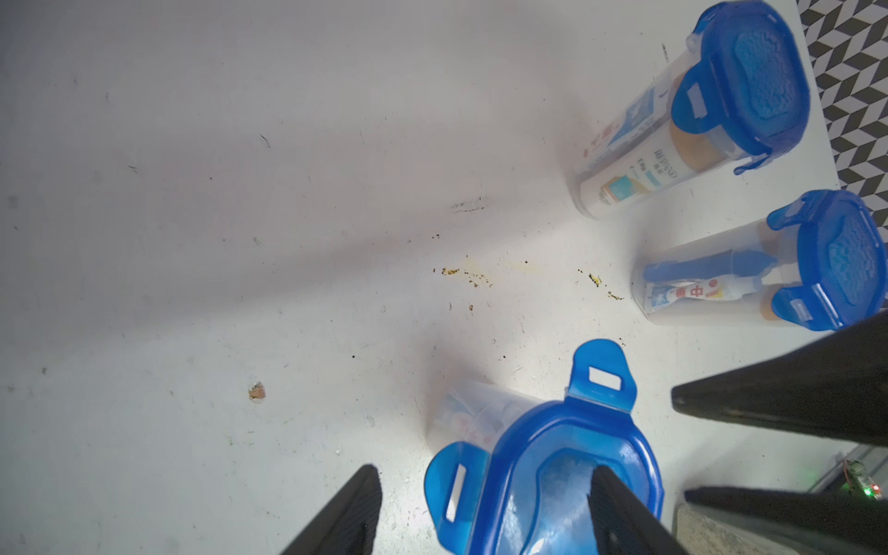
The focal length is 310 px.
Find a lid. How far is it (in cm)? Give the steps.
Location: (744, 91)
Edge pixels: (688, 38), (803, 131)
Size in the image = sqrt((803 - 688)^2 + (131 - 38)^2) = 148 px
Real size: about 8.6 cm
Distance = focal length * real size / size in the image = 310 * 8.6 / 148 = 18.0 cm
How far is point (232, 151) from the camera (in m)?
0.22
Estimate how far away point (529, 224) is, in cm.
29.1
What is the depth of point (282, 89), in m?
0.23
